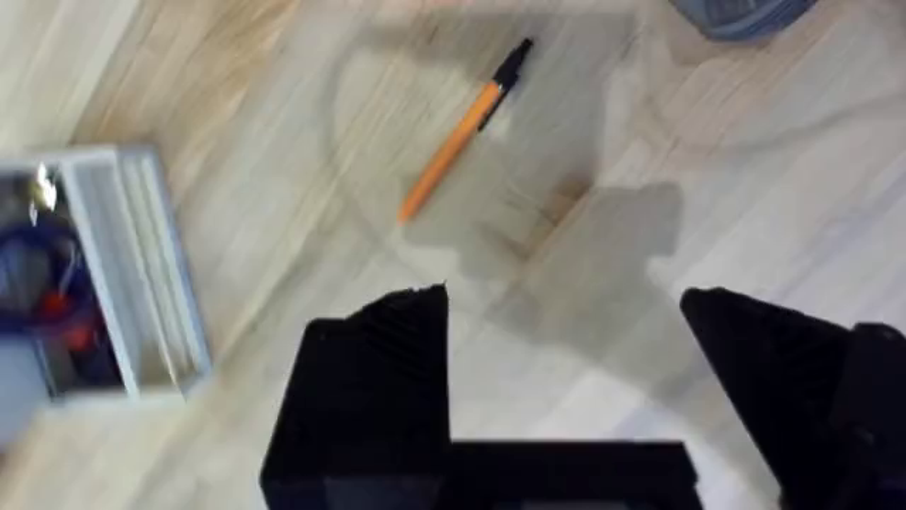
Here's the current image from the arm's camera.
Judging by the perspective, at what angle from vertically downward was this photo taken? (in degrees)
16 deg
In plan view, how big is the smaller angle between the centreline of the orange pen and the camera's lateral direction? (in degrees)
52 deg
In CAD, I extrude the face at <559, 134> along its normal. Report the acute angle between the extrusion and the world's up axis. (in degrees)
0 deg
